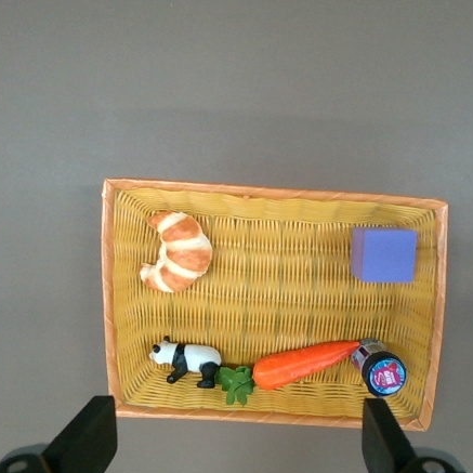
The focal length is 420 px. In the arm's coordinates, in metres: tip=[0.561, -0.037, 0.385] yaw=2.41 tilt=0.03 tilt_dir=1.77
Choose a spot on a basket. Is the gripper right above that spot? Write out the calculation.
Basket: pixel (277, 291)
Where the gripper would land: (251, 281)
Error right in the picture ≈ 0.035 m
Error up in the picture ≈ -0.015 m
Picture right, in the arm's axes = (cos(yaw), sin(yaw)) = (cos(2.41), sin(2.41)) = (-0.744, 0.668)
Picture up, in the arm's axes = (-sin(yaw), cos(yaw)) = (-0.668, -0.744)
Move = error right × picture right + error up × picture up = 0.035 × (-0.744, 0.668) + (-0.015) × (-0.668, -0.744) = (-0.016, 0.035) m
New position = tip + move = (0.561, -0.037) + (-0.016, 0.035) = (0.545, -0.002) m
Distance to move = √((-0.016)² + 0.035²) = 0.038 m
Lined up (within 0.02 m)? 0.038 ≥ 0.02, so no
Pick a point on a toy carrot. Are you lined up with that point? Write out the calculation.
Toy carrot: pixel (275, 370)
Where the gripper would land: (251, 281)
Error right in the picture ≈ 0.029 m
Error up in the picture ≈ -0.111 m
Picture right, in the arm's axes = (cos(yaw), sin(yaw)) = (cos(2.41), sin(2.41)) = (-0.744, 0.668)
Picture up, in the arm's axes = (-sin(yaw), cos(yaw)) = (-0.668, -0.744)
Move = error right × picture right + error up × picture up = 0.029 × (-0.744, 0.668) + (-0.111) × (-0.668, -0.744) = (0.053, 0.102) m
New position = tip + move = (0.561, -0.037) + (0.053, 0.102) = (0.614, 0.065) m
Distance to move = √(0.053² + 0.102²) = 0.115 m
Lined up (within 0.02 m)? 0.115 ≥ 0.02, so no
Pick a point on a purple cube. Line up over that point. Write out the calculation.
Purple cube: pixel (383, 251)
Where the gripper would land: (251, 281)
Error right in the picture ≈ 0.154 m
Error up in the picture ≈ 0.041 m
Picture right, in the arm's axes = (cos(yaw), sin(yaw)) = (cos(2.41), sin(2.41)) = (-0.744, 0.668)
Picture up, in the arm's axes = (-sin(yaw), cos(yaw)) = (-0.668, -0.744)
Move = error right × picture right + error up × picture up = 0.154 × (-0.744, 0.668) + 0.041 × (-0.668, -0.744) = (-0.142, 0.072) m
New position = tip + move = (0.561, -0.037) + (-0.142, 0.072) = (0.419, 0.035) m
Distance to move = √((-0.142)² + 0.072²) = 0.159 m
Lined up to begin with (within 0.02 m)? 0.159 ≥ 0.02, so no
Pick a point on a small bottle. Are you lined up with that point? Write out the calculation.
Small bottle: pixel (383, 370)
Where the gripper would land: (251, 281)
Error right in the picture ≈ 0.151 m
Error up in the picture ≈ -0.095 m
Picture right, in the arm's axes = (cos(yaw), sin(yaw)) = (cos(2.41), sin(2.41)) = (-0.744, 0.668)
Picture up, in the arm's axes = (-sin(yaw), cos(yaw)) = (-0.668, -0.744)
Move = error right × picture right + error up × picture up = 0.151 × (-0.744, 0.668) + (-0.095) × (-0.668, -0.744) = (-0.049, 0.172) m
New position = tip + move = (0.561, -0.037) + (-0.049, 0.172) = (0.512, 0.135) m
Distance to move = √((-0.049)² + 0.172²) = 0.179 m
Lined up (within 0.02 m)? 0.179 ≥ 0.02, so no
